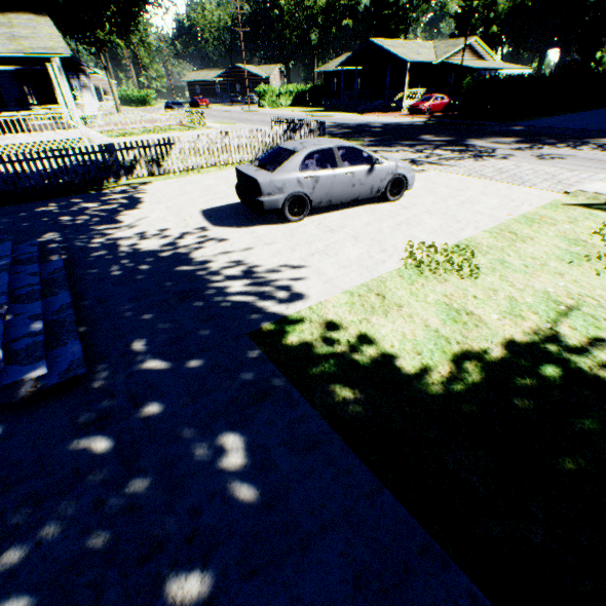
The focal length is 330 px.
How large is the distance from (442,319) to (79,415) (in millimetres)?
4472

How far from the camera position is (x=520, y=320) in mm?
4439

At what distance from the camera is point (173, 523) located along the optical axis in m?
2.57

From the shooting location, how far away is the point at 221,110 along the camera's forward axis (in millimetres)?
49521

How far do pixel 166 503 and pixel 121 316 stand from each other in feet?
10.1

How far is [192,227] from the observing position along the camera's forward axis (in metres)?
7.97

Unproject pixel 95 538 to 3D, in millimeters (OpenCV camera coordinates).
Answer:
(-1551, 1756, 2512)

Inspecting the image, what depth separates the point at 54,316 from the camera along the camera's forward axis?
4691 millimetres

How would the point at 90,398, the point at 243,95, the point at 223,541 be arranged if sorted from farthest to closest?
the point at 243,95, the point at 90,398, the point at 223,541

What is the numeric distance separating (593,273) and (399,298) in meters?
3.44

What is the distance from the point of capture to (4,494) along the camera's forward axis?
2.82 m

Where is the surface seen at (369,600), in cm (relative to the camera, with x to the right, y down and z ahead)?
(43, 191, 213)

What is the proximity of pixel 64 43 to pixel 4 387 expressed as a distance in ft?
72.4

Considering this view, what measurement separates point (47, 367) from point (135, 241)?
13.6 ft

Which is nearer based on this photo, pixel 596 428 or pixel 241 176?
pixel 596 428

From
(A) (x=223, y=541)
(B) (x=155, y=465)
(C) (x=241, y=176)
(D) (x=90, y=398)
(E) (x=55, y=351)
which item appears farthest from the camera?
(C) (x=241, y=176)

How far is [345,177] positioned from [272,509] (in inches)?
285

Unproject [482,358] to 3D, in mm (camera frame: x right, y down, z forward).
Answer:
(2133, 662, 3873)

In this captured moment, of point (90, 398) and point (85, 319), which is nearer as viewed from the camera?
point (90, 398)

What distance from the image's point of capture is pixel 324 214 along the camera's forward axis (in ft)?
27.6

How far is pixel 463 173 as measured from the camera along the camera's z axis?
11510mm

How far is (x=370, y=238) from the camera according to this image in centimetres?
698
